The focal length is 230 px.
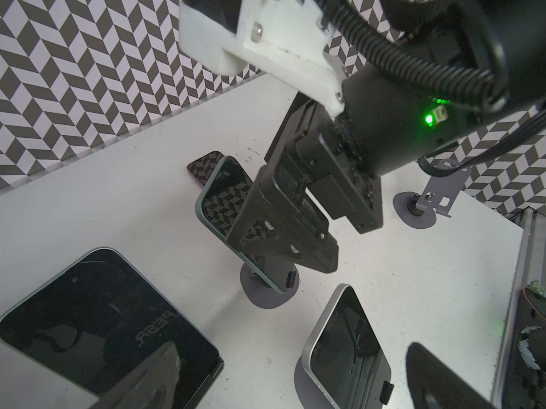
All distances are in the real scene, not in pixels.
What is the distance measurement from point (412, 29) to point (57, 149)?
0.543 metres

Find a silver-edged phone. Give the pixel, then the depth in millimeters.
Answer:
(350, 350), 180 millimeters

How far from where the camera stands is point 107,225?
1.189 ft

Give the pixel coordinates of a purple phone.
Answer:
[208, 161]

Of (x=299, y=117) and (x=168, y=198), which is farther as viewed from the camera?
(x=168, y=198)

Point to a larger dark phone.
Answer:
(105, 318)

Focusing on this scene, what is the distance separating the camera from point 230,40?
0.374 feet

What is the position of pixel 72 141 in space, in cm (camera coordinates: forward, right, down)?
(44.1, -35.6, -10.1)

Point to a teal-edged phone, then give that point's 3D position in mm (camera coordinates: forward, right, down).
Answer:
[221,198], at (202, -43, -3)

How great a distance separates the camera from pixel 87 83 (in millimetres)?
417

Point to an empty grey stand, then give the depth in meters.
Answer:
(431,198), 0.380 meters

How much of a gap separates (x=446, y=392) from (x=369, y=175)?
99mm

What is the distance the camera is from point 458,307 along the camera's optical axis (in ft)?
1.072

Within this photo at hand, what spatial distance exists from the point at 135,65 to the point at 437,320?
647 millimetres

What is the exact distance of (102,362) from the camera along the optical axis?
169mm

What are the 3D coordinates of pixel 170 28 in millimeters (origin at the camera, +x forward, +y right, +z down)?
(468, -190, -305)

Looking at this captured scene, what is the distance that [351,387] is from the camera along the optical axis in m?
0.179

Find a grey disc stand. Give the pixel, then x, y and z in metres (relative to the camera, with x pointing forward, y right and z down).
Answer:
(264,297), at (0.315, -0.010, 0.124)

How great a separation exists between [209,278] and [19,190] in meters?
0.326

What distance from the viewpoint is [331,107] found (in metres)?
0.113

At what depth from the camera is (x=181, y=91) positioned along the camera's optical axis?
0.548 metres

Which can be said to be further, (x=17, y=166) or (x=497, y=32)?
(x=17, y=166)

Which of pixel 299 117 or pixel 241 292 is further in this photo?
pixel 241 292
